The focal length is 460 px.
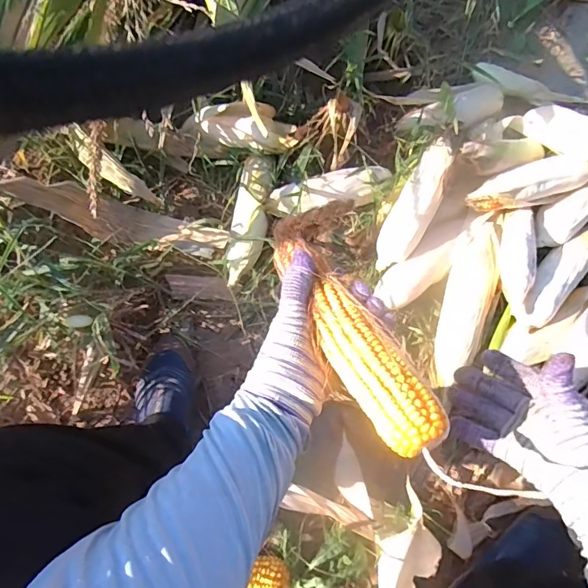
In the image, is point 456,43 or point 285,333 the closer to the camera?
point 285,333

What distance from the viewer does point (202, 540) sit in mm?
289

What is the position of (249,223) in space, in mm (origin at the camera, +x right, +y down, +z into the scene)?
(-70, -113, 733)

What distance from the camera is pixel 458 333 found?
0.699 metres

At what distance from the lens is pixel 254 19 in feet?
2.415

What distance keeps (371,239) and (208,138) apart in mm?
314

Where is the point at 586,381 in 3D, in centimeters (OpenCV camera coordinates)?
(40.8, 12.3, 64.2)

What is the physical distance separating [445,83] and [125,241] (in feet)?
1.988

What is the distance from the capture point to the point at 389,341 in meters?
0.371

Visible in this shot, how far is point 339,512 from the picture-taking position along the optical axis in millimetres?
610

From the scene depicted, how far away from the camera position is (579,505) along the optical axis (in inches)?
12.89

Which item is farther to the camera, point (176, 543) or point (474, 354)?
point (474, 354)

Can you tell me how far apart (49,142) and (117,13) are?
233 millimetres

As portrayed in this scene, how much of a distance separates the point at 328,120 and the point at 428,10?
1.196ft

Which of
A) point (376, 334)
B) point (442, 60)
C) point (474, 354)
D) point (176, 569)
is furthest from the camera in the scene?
point (442, 60)

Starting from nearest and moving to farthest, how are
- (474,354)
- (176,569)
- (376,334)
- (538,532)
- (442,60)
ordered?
(176,569) → (376,334) → (538,532) → (474,354) → (442,60)

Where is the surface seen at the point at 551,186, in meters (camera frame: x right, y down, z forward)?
(0.378, -0.158, 0.677)

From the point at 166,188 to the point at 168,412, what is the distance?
0.373m

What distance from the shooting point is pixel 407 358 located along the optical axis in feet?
2.380

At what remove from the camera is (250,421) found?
34.6 centimetres

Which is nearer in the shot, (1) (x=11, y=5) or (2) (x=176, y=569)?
(2) (x=176, y=569)

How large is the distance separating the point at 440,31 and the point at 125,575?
0.956m

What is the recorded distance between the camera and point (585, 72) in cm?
85.1
